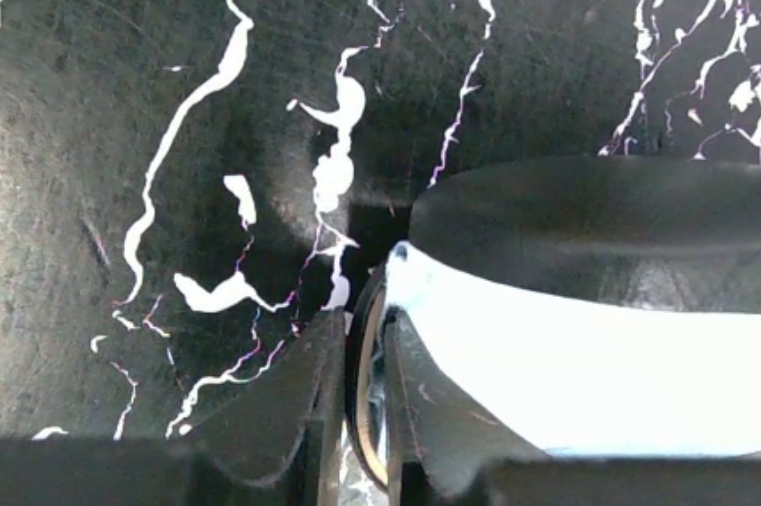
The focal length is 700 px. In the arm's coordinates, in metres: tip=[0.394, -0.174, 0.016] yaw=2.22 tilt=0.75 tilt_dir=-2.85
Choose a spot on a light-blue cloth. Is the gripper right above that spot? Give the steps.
Light-blue cloth: at (591, 379)
Spot straight below the gripper: (361, 332)
Offset right in the picture ≈ 0.056 m
Offset up in the picture ≈ -0.015 m
Picture right, in the arm's axes = (cos(yaw), sin(yaw)) = (cos(2.22), sin(2.22)) = (-0.605, 0.797)
Picture up, in the arm's axes = (-sin(yaw), cos(yaw)) = (-0.797, -0.605)
Move = offset right × picture right + offset up × picture up = 0.056 × (-0.605, 0.797) + (-0.015) × (-0.797, -0.605) = (-0.022, 0.054) m
Target = tip + move = (0.394, -0.174) + (-0.022, 0.054) = (0.372, -0.120) m
Distance to move = √((-0.022)² + 0.054²) = 0.058 m
Lined up (within 0.02 m)? 0.058 ≥ 0.02, so no
